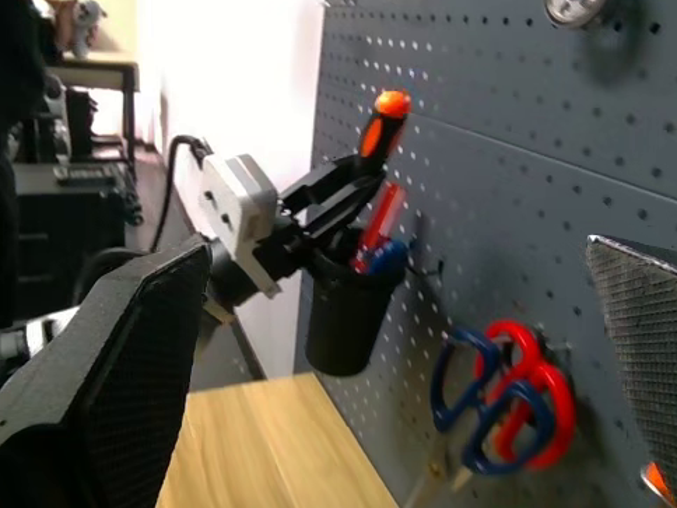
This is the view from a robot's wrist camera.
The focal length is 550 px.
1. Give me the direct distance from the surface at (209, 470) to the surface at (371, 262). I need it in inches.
13.0 inches
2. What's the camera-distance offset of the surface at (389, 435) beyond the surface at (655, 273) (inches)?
21.1 inches
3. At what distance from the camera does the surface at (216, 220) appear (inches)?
13.6 inches
